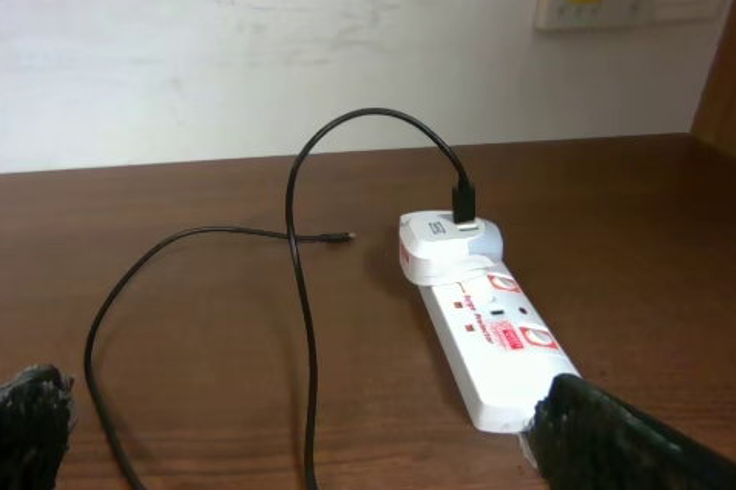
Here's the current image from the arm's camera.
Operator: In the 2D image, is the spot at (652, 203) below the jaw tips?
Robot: No.
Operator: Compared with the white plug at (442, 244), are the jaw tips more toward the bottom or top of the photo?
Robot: The jaw tips are nearer the bottom of the photo than the white plug at (442, 244).
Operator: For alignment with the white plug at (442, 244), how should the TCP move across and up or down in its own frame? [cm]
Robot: The gripper should go 9.0 cm to the right and 9.2 cm down.
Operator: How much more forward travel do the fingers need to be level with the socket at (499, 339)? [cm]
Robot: It's 17.4 cm.
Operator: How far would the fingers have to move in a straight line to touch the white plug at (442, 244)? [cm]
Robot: 26.7 cm, roughly.
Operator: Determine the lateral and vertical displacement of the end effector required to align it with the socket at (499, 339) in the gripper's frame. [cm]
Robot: In the gripper frame, pointing the fingers straight at the socket at (499, 339) calls for a shift of 11.5 cm to the right and 12.6 cm down.
